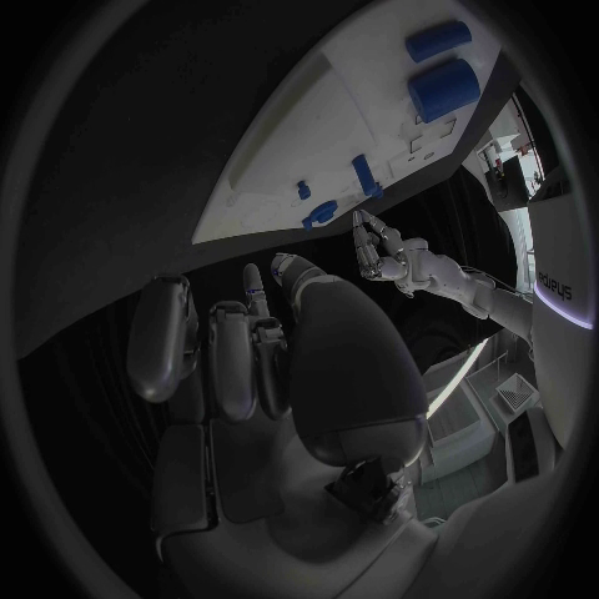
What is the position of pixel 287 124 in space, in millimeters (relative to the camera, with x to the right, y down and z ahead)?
(-5, -89, 84)

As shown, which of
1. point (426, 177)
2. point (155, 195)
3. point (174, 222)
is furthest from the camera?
point (426, 177)

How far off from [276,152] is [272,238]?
0.276m

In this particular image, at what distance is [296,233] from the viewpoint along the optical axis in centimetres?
43.3

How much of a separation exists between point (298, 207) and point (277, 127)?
190mm

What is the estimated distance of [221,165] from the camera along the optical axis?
0.115 metres

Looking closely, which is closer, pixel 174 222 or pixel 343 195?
pixel 174 222

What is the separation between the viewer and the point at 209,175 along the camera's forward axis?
117mm

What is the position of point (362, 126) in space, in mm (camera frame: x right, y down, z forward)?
(58, -120, 109)

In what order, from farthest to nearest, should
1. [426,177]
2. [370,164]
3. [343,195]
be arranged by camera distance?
[426,177], [343,195], [370,164]

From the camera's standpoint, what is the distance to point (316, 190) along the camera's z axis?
0.669 ft

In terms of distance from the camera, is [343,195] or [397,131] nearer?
[397,131]

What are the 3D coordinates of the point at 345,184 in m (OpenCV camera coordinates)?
(0.080, -0.149, 0.240)

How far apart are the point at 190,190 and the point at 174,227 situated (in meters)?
0.051

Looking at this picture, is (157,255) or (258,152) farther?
(157,255)

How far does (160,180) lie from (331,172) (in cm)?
16.9

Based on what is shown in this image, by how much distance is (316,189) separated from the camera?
199mm

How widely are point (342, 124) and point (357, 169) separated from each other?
0.224ft

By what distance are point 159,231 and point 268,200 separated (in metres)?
0.134

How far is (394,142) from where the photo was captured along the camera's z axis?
0.165 meters

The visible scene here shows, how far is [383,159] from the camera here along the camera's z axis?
0.203 meters

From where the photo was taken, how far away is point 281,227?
323 millimetres

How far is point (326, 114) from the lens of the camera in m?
0.086
